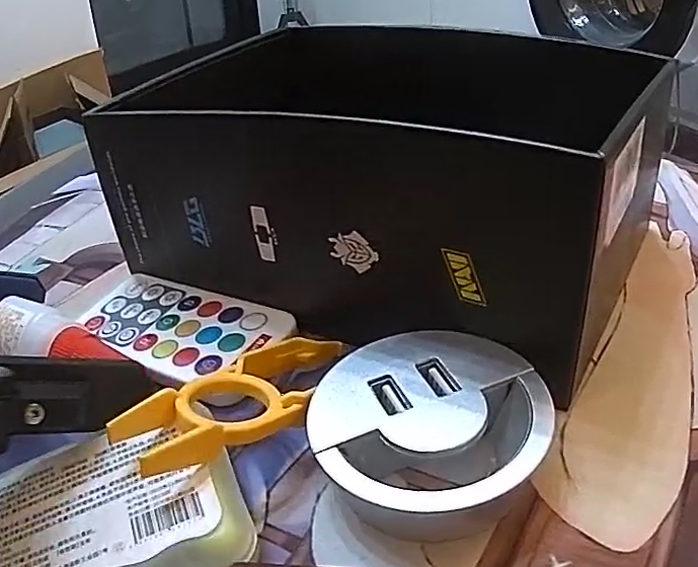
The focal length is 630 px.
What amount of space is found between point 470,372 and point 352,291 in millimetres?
45

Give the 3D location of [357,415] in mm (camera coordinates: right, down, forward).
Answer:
(2, 31, 142)

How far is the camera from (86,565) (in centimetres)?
11.6

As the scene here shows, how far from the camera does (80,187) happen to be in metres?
0.355

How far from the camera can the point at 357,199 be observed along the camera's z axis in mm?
160

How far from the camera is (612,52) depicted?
0.207m

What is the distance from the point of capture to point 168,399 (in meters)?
0.148

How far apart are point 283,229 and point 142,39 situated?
7.480ft

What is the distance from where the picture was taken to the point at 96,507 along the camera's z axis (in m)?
0.129

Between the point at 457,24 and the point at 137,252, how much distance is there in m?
1.711

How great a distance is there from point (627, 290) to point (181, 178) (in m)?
0.153

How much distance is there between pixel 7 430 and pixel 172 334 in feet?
0.273

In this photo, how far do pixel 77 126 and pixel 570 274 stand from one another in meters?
1.324

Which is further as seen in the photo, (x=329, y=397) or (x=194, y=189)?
(x=194, y=189)

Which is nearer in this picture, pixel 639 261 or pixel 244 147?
pixel 244 147

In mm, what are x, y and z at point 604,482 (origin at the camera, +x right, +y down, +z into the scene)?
(62, 47, 137)

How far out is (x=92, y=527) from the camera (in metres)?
0.125

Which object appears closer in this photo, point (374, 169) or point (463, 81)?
point (374, 169)

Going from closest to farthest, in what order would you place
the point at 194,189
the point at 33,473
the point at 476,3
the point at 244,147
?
the point at 33,473 < the point at 244,147 < the point at 194,189 < the point at 476,3

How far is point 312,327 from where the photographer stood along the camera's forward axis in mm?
198

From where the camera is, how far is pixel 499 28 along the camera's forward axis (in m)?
1.594

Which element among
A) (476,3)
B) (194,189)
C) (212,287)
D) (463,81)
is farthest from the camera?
(476,3)

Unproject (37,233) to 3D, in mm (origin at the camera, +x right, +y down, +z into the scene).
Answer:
(-171, -36, 314)
